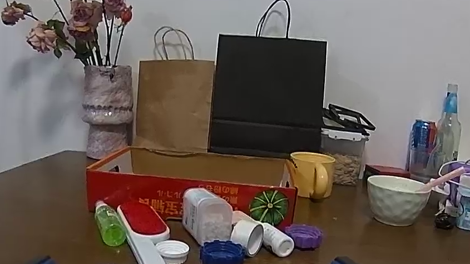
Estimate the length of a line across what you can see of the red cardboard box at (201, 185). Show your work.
Real size ≈ 32.6 cm
Opposite edges: (86, 177), (296, 193)
Size in pixels = √((296 - 86)² + (193 - 177)²) = 211 px
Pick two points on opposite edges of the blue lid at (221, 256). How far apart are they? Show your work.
Real size ≈ 5.3 cm
Opposite edges: (199, 256), (244, 256)
Size in pixels = 244 - 199 = 45 px
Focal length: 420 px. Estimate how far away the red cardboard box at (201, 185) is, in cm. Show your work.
Depth = focal length · real size / size in pixels = 420 · 32.6 / 211 = 64.9 cm
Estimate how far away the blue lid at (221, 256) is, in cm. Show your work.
Depth = focal length · real size / size in pixels = 420 · 5.3 / 45 = 49.5 cm
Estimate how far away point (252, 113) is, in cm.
94.2
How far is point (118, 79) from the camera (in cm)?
101.1
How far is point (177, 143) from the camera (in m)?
1.024
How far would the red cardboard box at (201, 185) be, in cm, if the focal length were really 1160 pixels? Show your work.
Depth = focal length · real size / size in pixels = 1160 · 32.6 / 211 = 179.2 cm
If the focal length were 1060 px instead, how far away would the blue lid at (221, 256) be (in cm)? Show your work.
Depth = focal length · real size / size in pixels = 1060 · 5.3 / 45 = 124.8 cm
